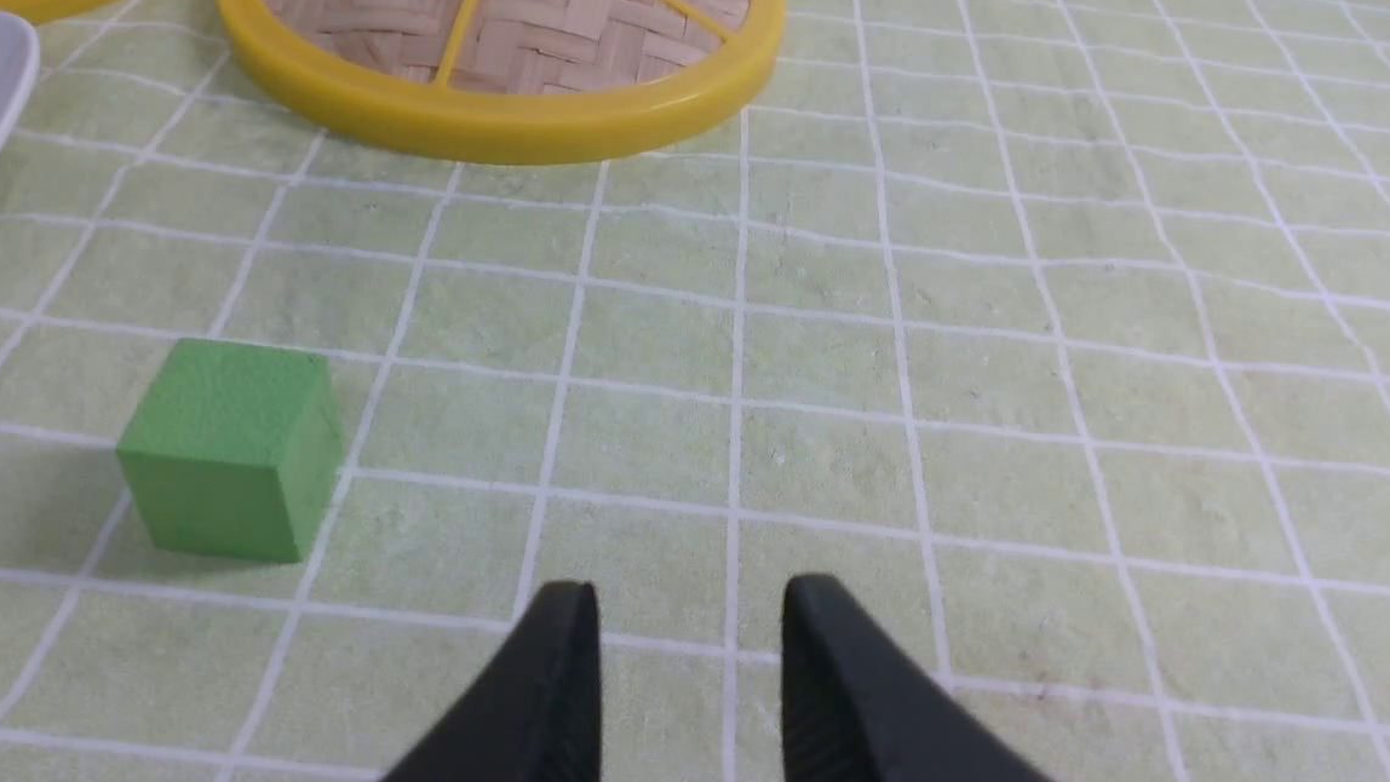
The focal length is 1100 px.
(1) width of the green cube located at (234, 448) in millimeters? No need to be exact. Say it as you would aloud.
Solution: Fifty millimetres
